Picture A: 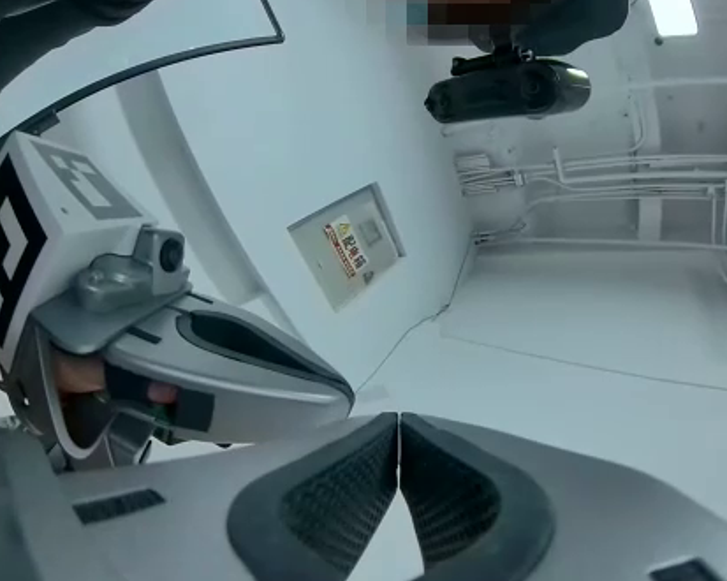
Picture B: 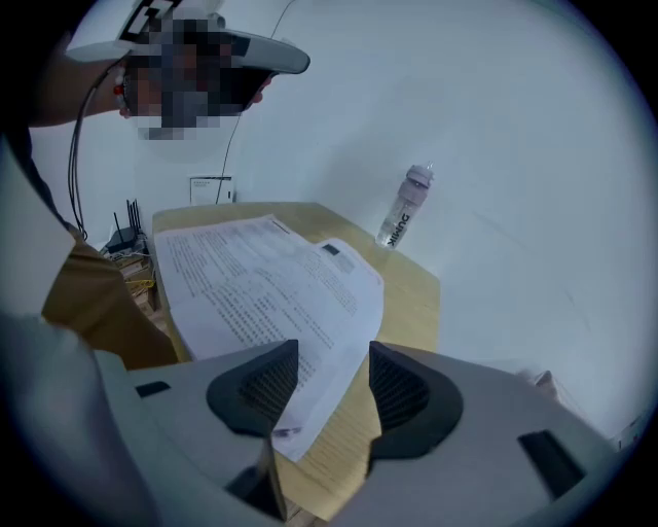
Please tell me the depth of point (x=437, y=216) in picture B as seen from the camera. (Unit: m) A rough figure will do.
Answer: Approx. 0.4 m.
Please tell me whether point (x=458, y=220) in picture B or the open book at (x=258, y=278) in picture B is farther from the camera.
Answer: Point (x=458, y=220) in picture B.
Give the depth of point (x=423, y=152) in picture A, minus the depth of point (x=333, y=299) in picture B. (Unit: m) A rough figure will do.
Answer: 1.4 m.
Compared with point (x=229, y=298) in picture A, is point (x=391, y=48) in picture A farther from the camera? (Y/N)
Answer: Y.
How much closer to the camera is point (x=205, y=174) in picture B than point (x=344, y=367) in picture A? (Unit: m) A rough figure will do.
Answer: 0.6 m.
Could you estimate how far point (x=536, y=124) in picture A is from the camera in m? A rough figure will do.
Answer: Approx. 1.4 m.
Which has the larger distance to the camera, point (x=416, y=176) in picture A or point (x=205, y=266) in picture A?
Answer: Point (x=416, y=176) in picture A.
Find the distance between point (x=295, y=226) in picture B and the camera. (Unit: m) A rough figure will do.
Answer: Approx. 0.4 m.
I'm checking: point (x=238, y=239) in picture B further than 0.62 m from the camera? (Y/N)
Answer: N.
